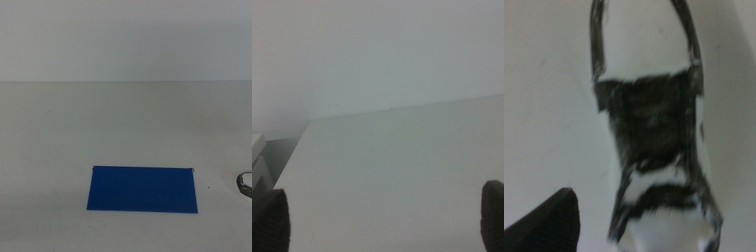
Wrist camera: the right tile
(1) Up-down offset from the TCP line to the shoe at column 655, row 140, per the wrist camera, in millimeters? No need to be exact.
Solution: In the gripper frame, the vertical correction needed to align with the shoe at column 655, row 140 is 23 millimeters up.
(2) What's the distance from my viewpoint to the shoe at column 655, row 140, in millimeters? No need to be exact.
Solution: From the viewpoint of this photo, the shoe at column 655, row 140 is 122 millimeters away.
(3) Estimate how far the shoe at column 655, row 140 sits to the left or right of the gripper tips. Measure in millimeters. No need to be exact.
Solution: Measured sideways from the fingers, the position of the shoe at column 655, row 140 is 8 millimeters left.
